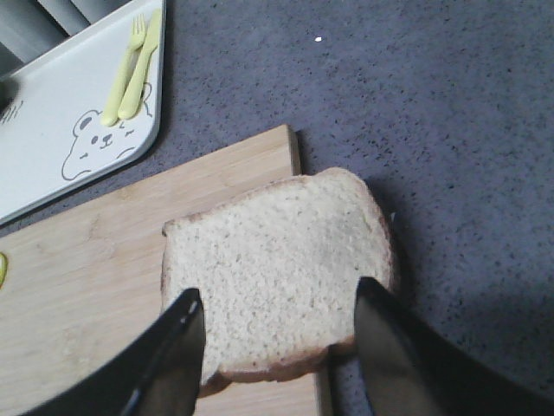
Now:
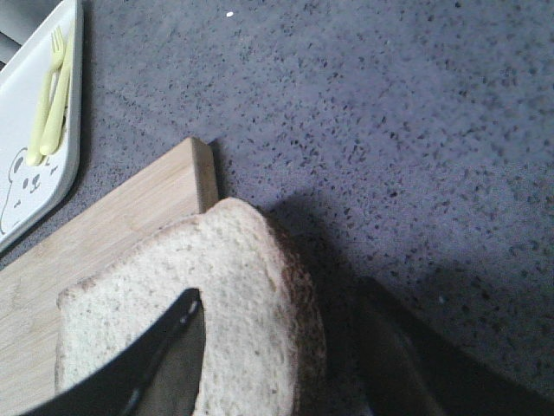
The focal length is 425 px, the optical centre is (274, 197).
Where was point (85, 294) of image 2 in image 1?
[192, 224]
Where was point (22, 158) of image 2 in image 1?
[90, 118]
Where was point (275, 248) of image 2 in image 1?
[374, 203]
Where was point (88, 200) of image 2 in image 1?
[166, 162]
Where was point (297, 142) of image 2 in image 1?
[374, 142]
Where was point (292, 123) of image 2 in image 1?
[370, 128]
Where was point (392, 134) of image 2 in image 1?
[453, 147]
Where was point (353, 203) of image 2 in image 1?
[419, 189]
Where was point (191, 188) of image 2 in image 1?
[286, 161]
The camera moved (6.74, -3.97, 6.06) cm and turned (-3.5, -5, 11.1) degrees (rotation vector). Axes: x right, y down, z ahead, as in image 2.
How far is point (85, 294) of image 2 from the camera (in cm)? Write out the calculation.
Same point in image 1: (192, 224)
Lens distortion: small
Without the rotation = (192, 224) rotated by (3.5, 5, -11.1) degrees = (234, 209)
Shift in x = 234 - 85 = 149 px
Pixels from centre = 234 - 274 = -40 px
Depth = (focal length * move right - pixels from centre * move ahead) / shift = (425 * 6.74 - (-40) * 6.06) / 149 = (2864.5 - (-242.4)) / 149 = 3106.9 / 149 = 20.9 cm
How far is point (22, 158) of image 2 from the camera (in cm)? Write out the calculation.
Same point in image 1: (90, 118)
Lens distortion: small
Without the rotation = (90, 118) rotated by (3.5, 5, -11.1) degrees = (117, 127)
Shift in x = 117 - 22 = 95 px
Pixels from centre = 117 - 274 = -157 px
Depth = (focal length * move right - pixels from centre * move ahead) / shift = (425 * 6.74 - (-157) * 6.06) / 95 = (2864.5 - (-951.42)) / 95 = 3815.92 / 95 = 40.2 cm
